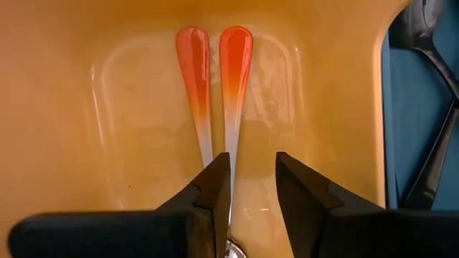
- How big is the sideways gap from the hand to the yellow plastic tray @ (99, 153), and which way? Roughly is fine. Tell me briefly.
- Just about 8 centimeters left.
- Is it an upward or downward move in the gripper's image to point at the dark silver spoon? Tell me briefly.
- Shift up.
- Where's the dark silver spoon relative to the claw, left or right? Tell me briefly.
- Right for the dark silver spoon.
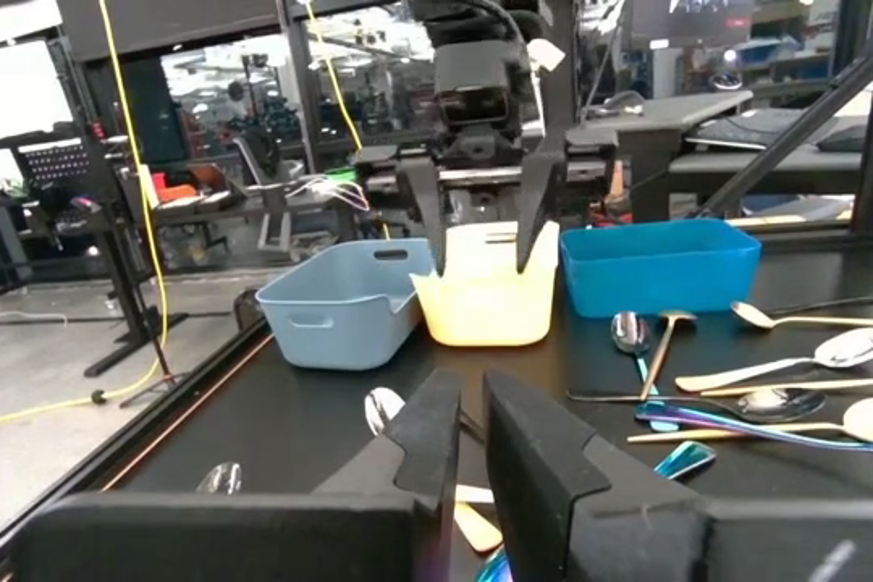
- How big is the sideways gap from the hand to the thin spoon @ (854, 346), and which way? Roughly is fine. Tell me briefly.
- Just about 33 centimeters right.
